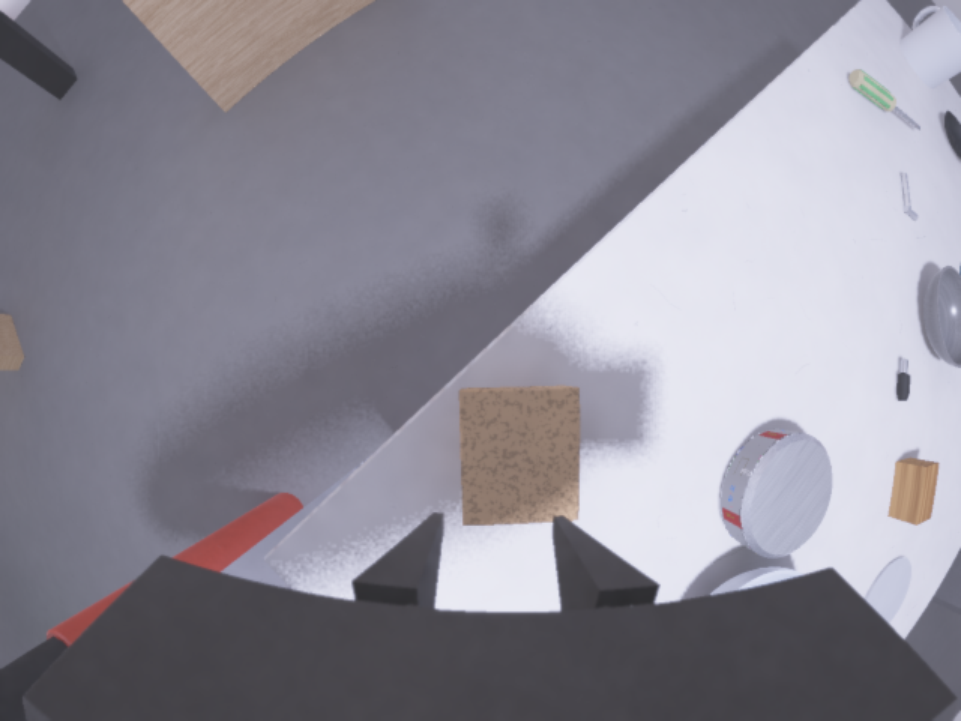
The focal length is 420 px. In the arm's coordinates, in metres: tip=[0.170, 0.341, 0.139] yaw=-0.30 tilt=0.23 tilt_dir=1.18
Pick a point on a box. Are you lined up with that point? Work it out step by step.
Box: at (520, 454)
Spot straight below the gripper: (489, 469)
Error right in the picture ≈ 0.014 m
Error up in the picture ≈ 0.008 m
Picture right, in the arm's axes = (cos(yaw), sin(yaw)) = (cos(-0.30), sin(-0.30)) = (0.955, -0.296)
Picture up, in the arm's axes = (-sin(yaw), cos(yaw)) = (0.296, 0.955)
Move = error right × picture right + error up × picture up = 0.014 × (0.955, -0.296) + 0.008 × (0.296, 0.955) = (0.016, 0.003) m
New position = tip + move = (0.170, 0.341) + (0.016, 0.003) = (0.186, 0.344) m
Length of the move = √(0.016² + 0.003²) = 0.016 m
Lined up (within 0.02 m)? 0.016 < 0.02, so yes
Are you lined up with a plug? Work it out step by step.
Plug: at (903, 382)
Spot straight below the gripper: (489, 469)
Error right in the picture ≈ 0.363 m
Error up in the picture ≈ 0.049 m
Picture right, in the arm's axes = (cos(yaw), sin(yaw)) = (cos(-0.30), sin(-0.30)) = (0.955, -0.296)
Picture up, in the arm's axes = (-sin(yaw), cos(yaw)) = (0.296, 0.955)
Move = error right × picture right + error up × picture up = 0.363 × (0.955, -0.296) + 0.049 × (0.296, 0.955) = (0.361, -0.061) m
New position = tip + move = (0.170, 0.341) + (0.361, -0.061) = (0.531, 0.280) m
Length of the move = √(0.361² + (-0.061)²) = 0.366 m
Lined up (within 0.02 m)? 0.366 ≥ 0.02, so no
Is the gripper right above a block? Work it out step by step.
Block: at (913, 490)
Spot straight below the gripper: (489, 469)
Error right in the picture ≈ 0.376 m
Error up in the picture ≈ -0.046 m
Picture right, in the arm's axes = (cos(yaw), sin(yaw)) = (cos(-0.30), sin(-0.30)) = (0.955, -0.296)
Picture up, in the arm's axes = (-sin(yaw), cos(yaw)) = (0.296, 0.955)
Move = error right × picture right + error up × picture up = 0.376 × (0.955, -0.296) + (-0.046) × (0.296, 0.955) = (0.345, -0.155) m
New position = tip + move = (0.170, 0.341) + (0.345, -0.155) = (0.515, 0.186) m
Length of the move = √(0.345² + (-0.155)²) = 0.378 m
Lined up (within 0.02 m)? 0.378 ≥ 0.02, so no
